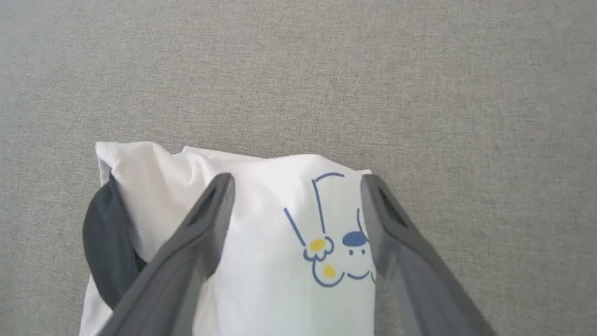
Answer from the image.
From the viewpoint of this photo, point (422,98) is 23 centimetres away.
The range from the camera to point (525,47) is 23 centimetres.
The distance between the lens and point (217,106) is 25 centimetres.
